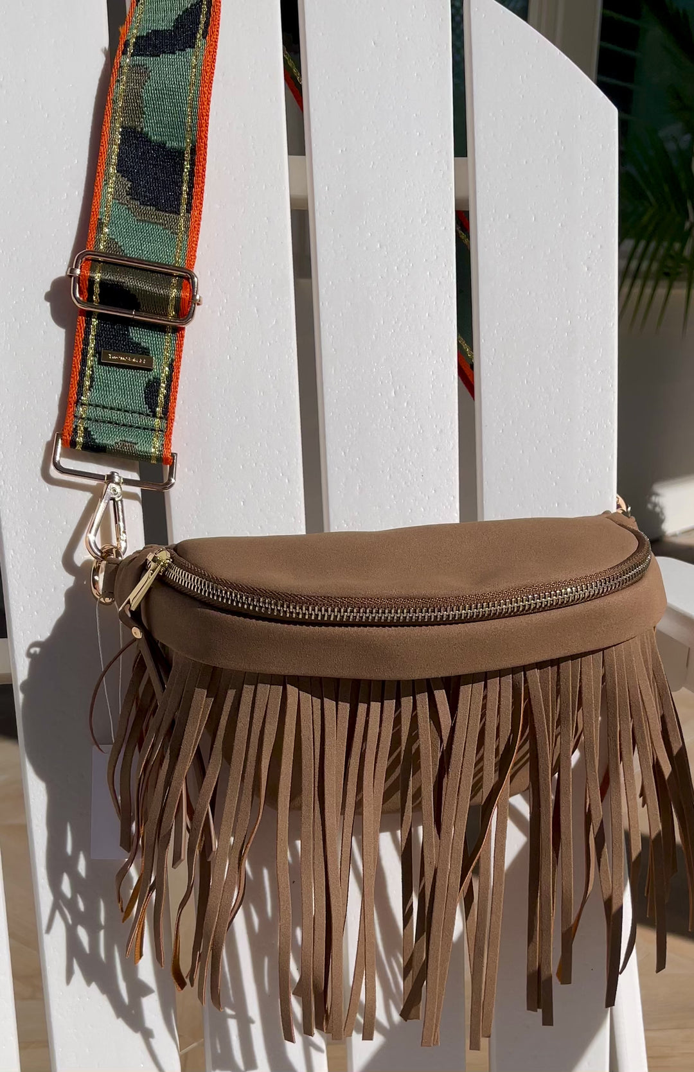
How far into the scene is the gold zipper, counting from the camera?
0.532 m
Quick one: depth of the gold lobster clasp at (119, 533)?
0.611 m
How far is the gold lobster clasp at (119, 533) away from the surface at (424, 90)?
0.282 m
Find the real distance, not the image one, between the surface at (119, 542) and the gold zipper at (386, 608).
0.157 m
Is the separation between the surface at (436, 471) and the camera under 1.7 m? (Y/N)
Y
